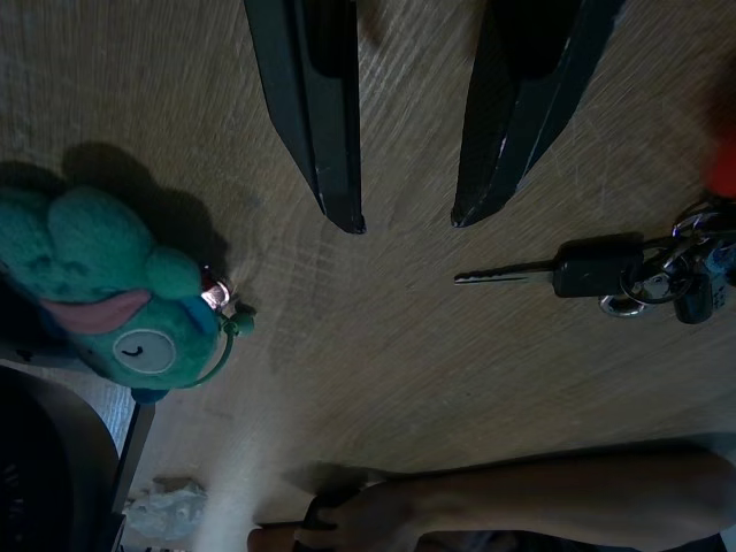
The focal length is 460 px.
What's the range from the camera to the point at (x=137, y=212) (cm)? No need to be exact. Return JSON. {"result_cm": 18}
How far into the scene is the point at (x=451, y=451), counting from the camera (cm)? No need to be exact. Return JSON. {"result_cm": 39}
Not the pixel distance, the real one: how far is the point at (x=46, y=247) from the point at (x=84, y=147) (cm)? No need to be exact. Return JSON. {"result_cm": 4}
